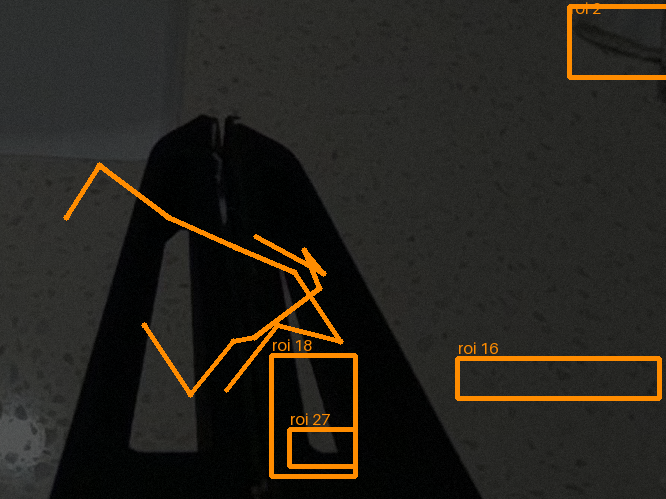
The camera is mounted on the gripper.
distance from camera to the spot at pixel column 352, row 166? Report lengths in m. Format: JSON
{"estimate_m": 0.274}
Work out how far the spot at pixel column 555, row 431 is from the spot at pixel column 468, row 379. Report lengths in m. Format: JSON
{"estimate_m": 0.021}
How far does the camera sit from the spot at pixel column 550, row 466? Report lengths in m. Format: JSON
{"estimate_m": 0.227}
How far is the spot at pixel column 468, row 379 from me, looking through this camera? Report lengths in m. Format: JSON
{"estimate_m": 0.237}
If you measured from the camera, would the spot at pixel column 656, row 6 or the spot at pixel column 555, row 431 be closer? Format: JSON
{"estimate": "spot at pixel column 555, row 431"}
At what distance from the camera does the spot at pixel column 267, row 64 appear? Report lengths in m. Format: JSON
{"estimate_m": 0.296}
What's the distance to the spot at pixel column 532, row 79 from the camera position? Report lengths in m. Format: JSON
{"estimate_m": 0.302}
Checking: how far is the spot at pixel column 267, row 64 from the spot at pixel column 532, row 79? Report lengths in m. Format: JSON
{"estimate_m": 0.079}
